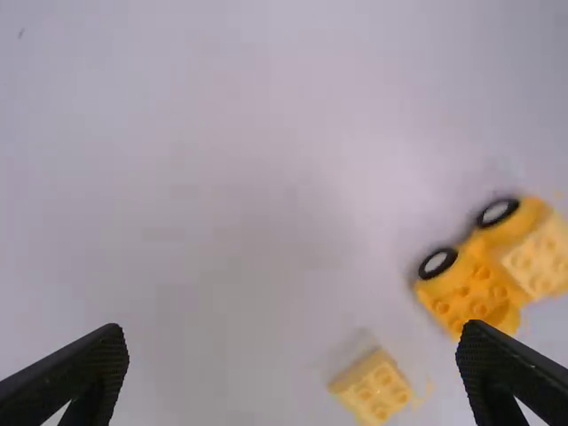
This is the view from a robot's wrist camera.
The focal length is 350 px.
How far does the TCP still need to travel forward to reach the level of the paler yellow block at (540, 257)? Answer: Roughly 3.6 inches.
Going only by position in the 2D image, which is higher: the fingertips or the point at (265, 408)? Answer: The fingertips.
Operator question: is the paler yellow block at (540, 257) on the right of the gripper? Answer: yes
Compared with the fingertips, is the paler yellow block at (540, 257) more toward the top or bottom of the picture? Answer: Top.
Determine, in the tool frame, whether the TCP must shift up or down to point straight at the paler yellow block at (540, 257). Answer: Down.
